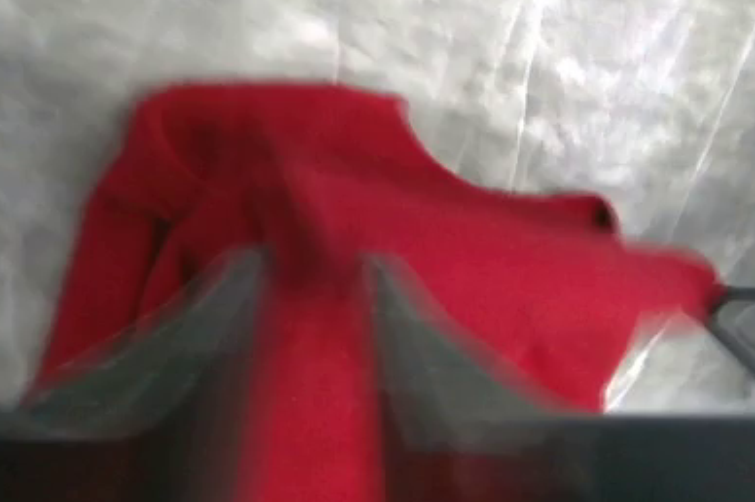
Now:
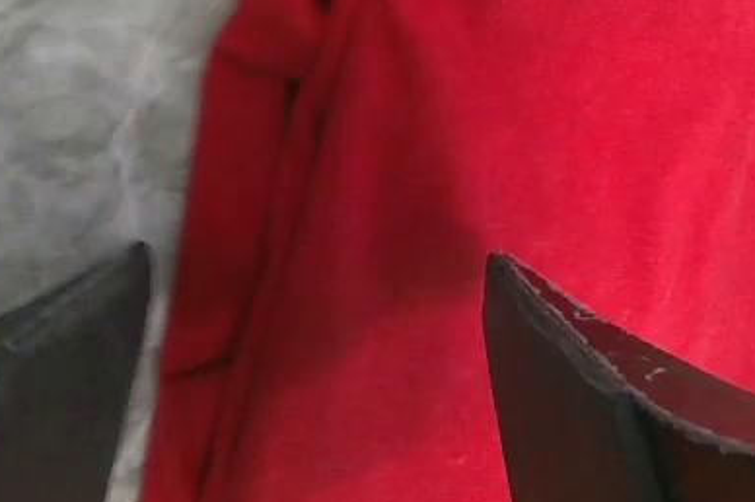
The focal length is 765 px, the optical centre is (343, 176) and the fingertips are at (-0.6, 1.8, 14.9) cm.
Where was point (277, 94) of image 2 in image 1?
[148, 228]
